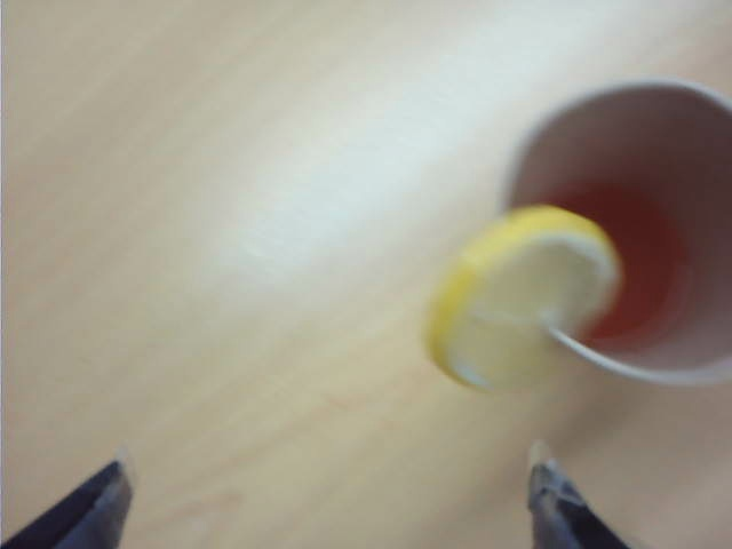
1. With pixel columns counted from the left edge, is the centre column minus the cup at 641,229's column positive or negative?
Negative
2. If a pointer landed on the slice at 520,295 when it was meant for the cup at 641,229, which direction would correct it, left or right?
Right
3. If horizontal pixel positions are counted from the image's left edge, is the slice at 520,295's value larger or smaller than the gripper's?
Larger
